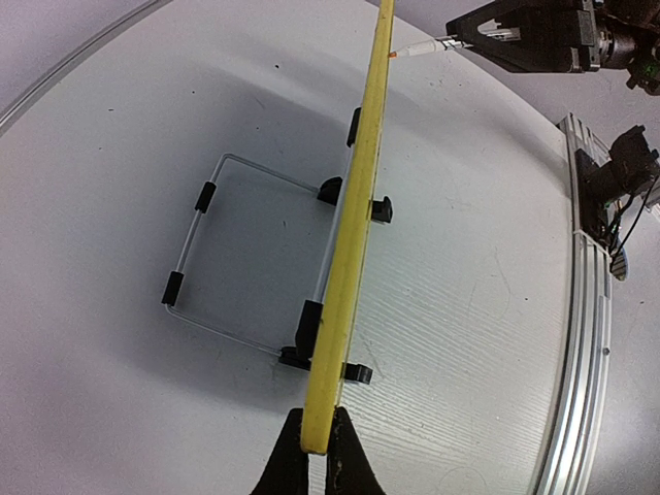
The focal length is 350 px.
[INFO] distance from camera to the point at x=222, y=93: 36.1 centimetres
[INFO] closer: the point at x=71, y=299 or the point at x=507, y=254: the point at x=71, y=299
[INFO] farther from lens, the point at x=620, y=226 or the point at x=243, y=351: the point at x=620, y=226
